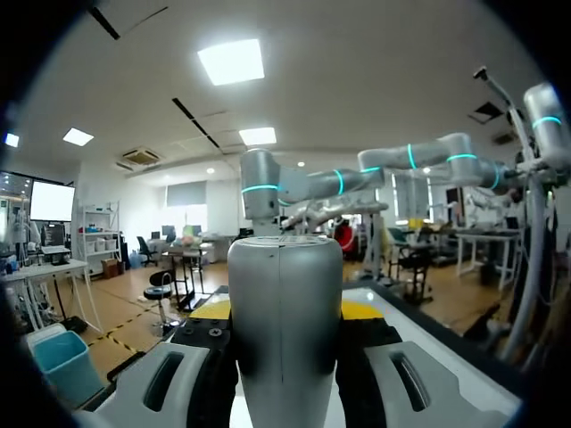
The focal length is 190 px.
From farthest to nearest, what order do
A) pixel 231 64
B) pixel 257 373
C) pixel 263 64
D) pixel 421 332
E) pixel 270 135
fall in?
pixel 270 135 > pixel 263 64 > pixel 231 64 > pixel 421 332 > pixel 257 373

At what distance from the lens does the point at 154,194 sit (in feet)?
14.82

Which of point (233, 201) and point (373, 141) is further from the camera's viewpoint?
point (233, 201)

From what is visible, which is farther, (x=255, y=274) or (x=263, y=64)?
(x=263, y=64)

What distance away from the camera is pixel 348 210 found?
1643 mm

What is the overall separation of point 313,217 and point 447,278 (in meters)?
2.67

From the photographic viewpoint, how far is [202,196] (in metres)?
4.66

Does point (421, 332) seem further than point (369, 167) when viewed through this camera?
No

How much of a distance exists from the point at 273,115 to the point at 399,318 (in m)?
2.84

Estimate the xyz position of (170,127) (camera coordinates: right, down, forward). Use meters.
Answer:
(-1.883, -1.467, 2.292)

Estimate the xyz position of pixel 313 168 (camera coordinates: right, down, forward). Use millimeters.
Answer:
(610, -1330, 4727)

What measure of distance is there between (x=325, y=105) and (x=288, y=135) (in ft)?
3.58

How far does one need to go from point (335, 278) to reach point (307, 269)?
1.5 centimetres

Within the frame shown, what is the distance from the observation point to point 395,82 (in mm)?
1553

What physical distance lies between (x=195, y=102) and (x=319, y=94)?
63.52 inches

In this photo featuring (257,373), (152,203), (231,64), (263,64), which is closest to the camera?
(257,373)

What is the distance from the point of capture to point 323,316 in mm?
71

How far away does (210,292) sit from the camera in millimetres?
2654

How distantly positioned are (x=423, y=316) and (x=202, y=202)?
510.9cm

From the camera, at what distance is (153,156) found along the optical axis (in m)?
3.11

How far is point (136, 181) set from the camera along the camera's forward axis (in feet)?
12.65

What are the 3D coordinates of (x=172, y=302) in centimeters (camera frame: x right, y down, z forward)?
(-159.7, 112.1, 203.8)

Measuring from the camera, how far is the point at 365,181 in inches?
25.36
